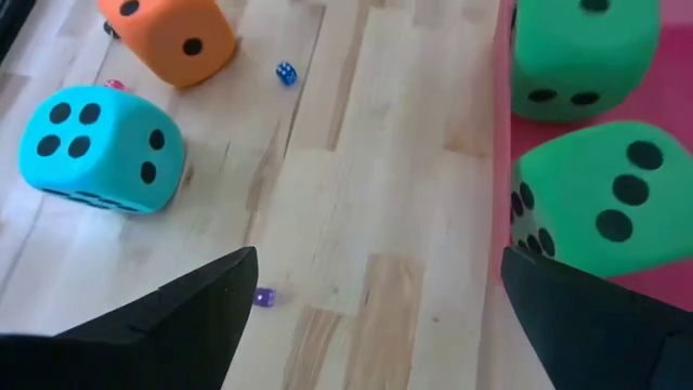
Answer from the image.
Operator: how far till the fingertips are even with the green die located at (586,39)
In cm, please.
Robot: Roughly 13.2 cm
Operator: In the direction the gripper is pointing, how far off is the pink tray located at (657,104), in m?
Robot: Roughly 0.182 m
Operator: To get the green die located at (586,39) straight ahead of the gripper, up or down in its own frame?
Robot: Up
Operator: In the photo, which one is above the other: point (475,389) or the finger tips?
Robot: The finger tips
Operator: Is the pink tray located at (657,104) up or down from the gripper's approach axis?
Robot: Up
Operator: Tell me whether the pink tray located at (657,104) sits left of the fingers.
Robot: No
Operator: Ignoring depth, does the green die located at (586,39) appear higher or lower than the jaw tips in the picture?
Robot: Higher
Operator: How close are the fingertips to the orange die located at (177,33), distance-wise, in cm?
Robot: Roughly 28.0 cm
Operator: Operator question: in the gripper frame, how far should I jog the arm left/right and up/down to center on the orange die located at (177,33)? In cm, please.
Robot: Left: 15.3 cm; up: 8.5 cm
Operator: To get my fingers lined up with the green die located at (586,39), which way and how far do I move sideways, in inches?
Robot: Right: 5.2 in
